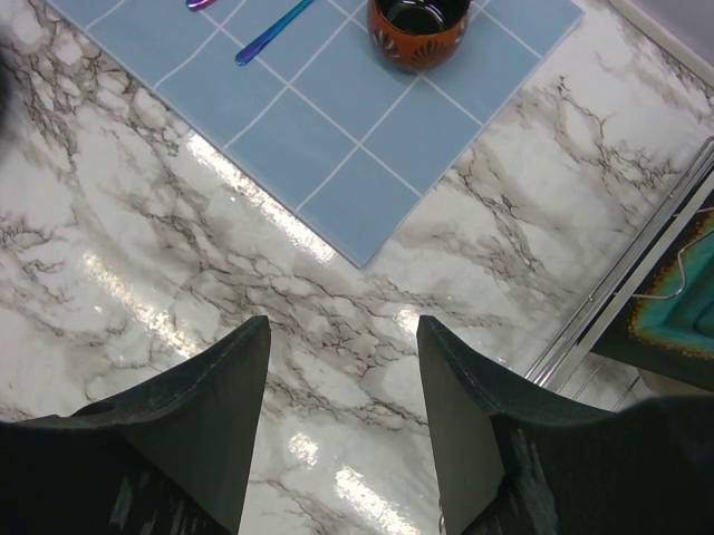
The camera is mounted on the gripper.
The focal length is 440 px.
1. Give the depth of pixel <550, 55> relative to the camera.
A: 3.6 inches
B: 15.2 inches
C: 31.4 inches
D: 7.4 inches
B
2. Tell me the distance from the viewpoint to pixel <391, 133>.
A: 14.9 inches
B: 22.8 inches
A
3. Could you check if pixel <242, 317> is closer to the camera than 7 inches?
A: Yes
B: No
B
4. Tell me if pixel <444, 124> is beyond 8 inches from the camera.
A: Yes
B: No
A
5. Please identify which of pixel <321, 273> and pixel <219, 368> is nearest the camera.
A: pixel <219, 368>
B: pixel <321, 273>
A
